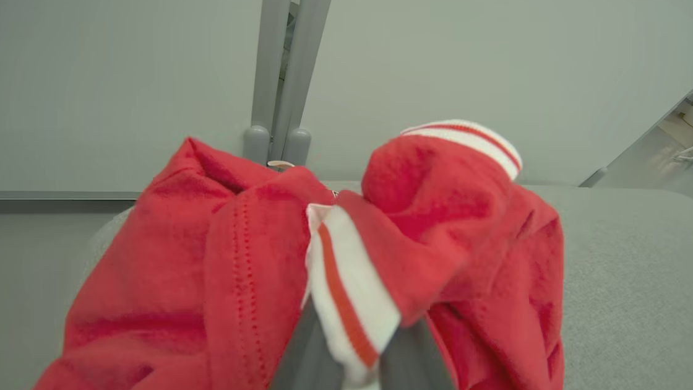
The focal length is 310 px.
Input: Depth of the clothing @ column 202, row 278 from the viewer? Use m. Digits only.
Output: 0.111
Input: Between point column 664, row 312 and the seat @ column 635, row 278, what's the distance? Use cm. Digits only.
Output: 4.0
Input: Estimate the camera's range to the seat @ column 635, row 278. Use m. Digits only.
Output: 0.310
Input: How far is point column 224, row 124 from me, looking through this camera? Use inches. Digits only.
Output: 19.0
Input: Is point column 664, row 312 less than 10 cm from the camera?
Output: no
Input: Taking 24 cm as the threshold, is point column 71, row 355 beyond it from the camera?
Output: no
